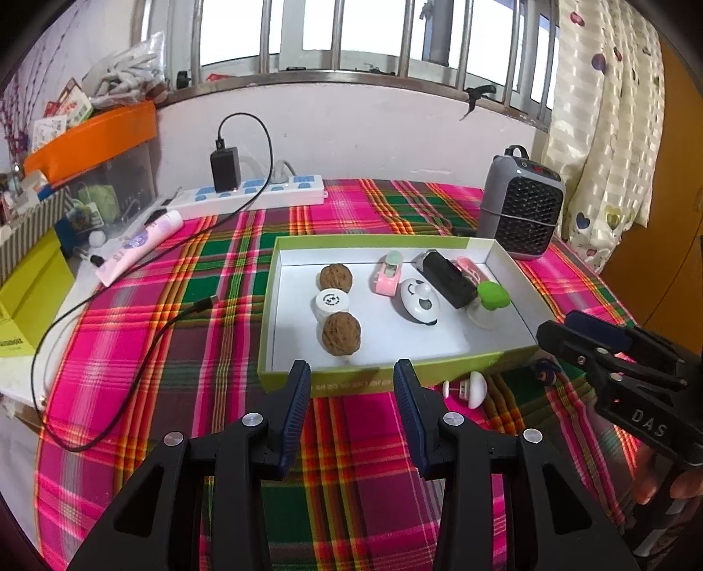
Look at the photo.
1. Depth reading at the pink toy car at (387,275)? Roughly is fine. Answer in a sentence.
The camera sees the pink toy car at (387,275) at a depth of 24 cm.
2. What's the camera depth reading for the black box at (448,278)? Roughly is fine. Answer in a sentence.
In camera coordinates, the black box at (448,278) has a depth of 24 cm.
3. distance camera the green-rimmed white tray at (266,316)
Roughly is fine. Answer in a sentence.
The range from the camera to the green-rimmed white tray at (266,316) is 18 cm.
